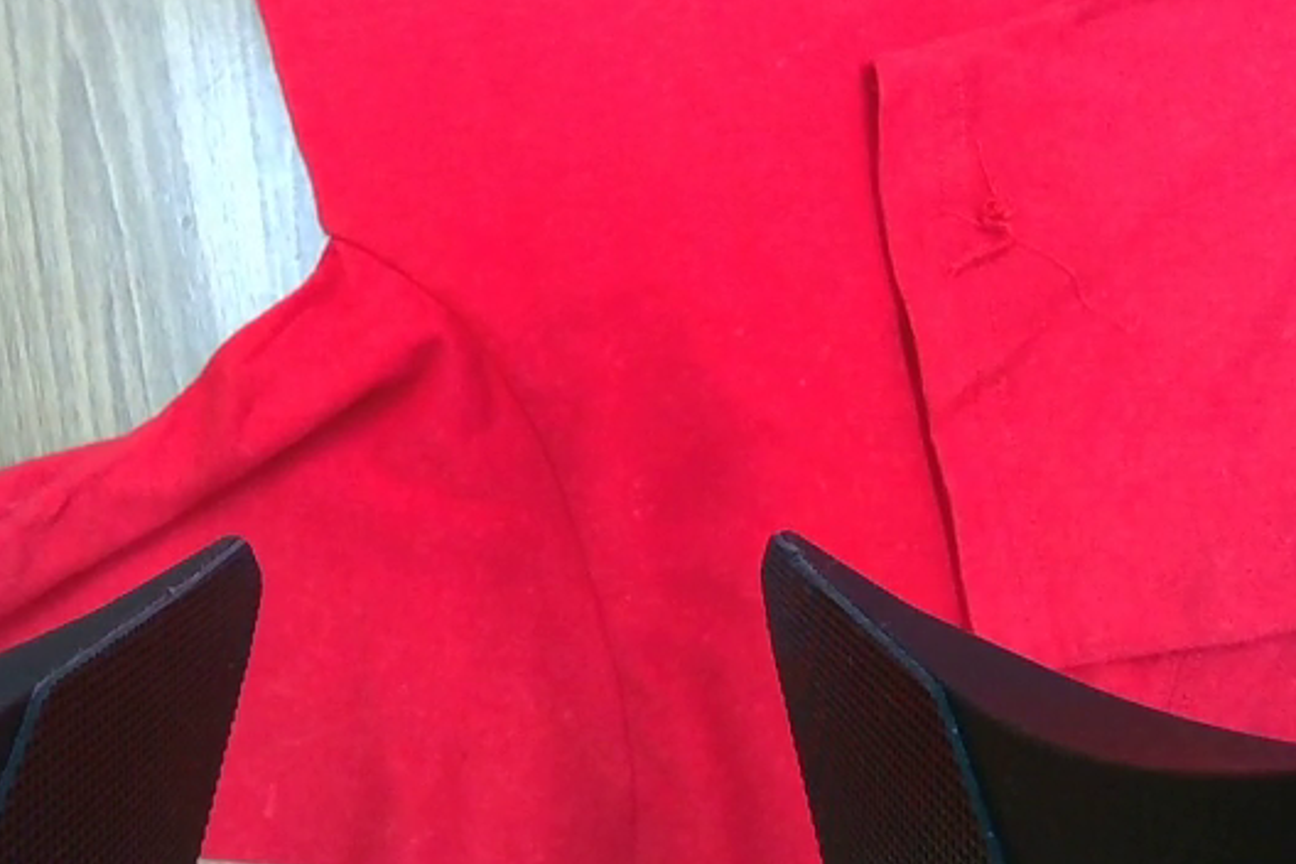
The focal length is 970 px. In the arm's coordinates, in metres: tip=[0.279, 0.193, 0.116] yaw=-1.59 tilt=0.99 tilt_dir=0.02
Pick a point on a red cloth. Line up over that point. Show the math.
Red cloth: pixel (597, 347)
Going straight down, the gripper lands at: (545, 553)
Error right in the image ~ 0.014 m
Error up in the image ~ 0.053 m
Image right, in the arm's axes = (cos(yaw), sin(yaw)) = (cos(-1.59), sin(-1.59)) = (-0.019, -1.000)
Image up, in the arm's axes = (-sin(yaw), cos(yaw)) = (1.000, -0.019)
Move = error right * image right + error up * image up = 0.014 * (-0.019, -1.000) + 0.053 * (1.000, -0.019) = (0.053, -0.015) m
Target = tip + move = (0.279, 0.193) + (0.053, -0.015) = (0.332, 0.178) m
Length of the move = sqrt(0.053**2 + (-0.015)**2) = 0.055 m
Lined up before the move (within 0.02 m)? 0.055 >= 0.02, so no
